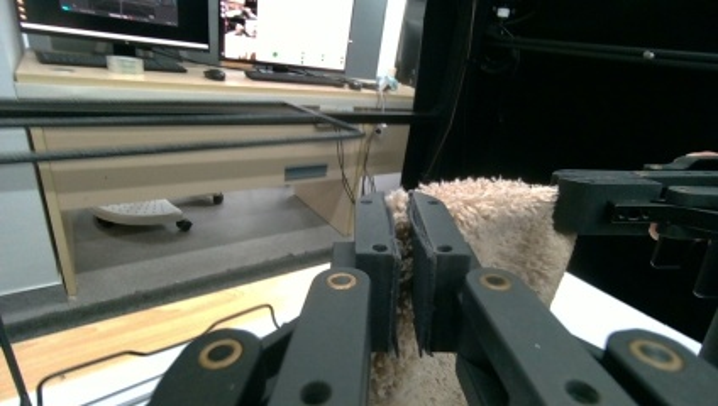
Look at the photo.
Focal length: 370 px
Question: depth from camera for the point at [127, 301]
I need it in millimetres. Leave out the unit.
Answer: 1282

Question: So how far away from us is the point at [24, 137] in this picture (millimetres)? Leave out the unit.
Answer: 1020

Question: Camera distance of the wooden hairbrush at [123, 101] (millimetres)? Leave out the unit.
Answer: Can't see any wooden hairbrush

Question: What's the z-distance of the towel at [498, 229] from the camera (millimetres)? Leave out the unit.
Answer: 157

